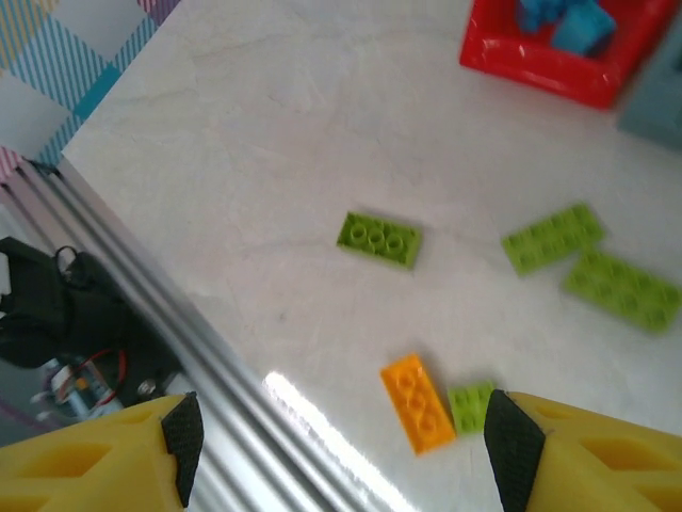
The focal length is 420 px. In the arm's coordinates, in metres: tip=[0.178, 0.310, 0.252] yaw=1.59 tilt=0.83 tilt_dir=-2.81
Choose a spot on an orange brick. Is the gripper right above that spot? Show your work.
Orange brick: pixel (418, 403)
Spot straight below the gripper: (443, 401)
Gap right in the image ≈ -0.017 m
Gap up in the image ≈ -0.001 m
Image right, in the arm's axes = (cos(yaw), sin(yaw)) = (cos(1.59), sin(1.59)) = (-0.019, 1.000)
Image up, in the arm's axes = (-sin(yaw), cos(yaw)) = (-1.000, -0.019)
Move = gap right × image right + gap up × image up = -0.017 × (-0.019, 1.000) + (-0.001) × (-1.000, -0.019) = (0.001, -0.017) m
Target = tip + move = (0.178, 0.310) + (0.001, -0.017) = (0.179, 0.293) m
Length of the move = √(0.001² + (-0.017)²) = 0.017 m
Lined up (within 0.02 m)? 0.017 < 0.02, so yes
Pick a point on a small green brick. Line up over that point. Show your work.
Small green brick: pixel (471, 406)
Spot straight below the gripper: (443, 401)
Gap right in the image ≈ 0.019 m
Gap up in the image ≈ -0.003 m
Image right, in the arm's axes = (cos(yaw), sin(yaw)) = (cos(1.59), sin(1.59)) = (-0.019, 1.000)
Image up, in the arm's axes = (-sin(yaw), cos(yaw)) = (-1.000, -0.019)
Move = gap right × image right + gap up × image up = 0.019 × (-0.019, 1.000) + (-0.003) × (-1.000, -0.019) = (0.003, 0.019) m
Target = tip + move = (0.178, 0.310) + (0.003, 0.019) = (0.181, 0.329) m
Length of the move = √(0.003² + 0.019²) = 0.019 m
Lined up before the move (within 0.02 m)? 0.019 < 0.02, so yes
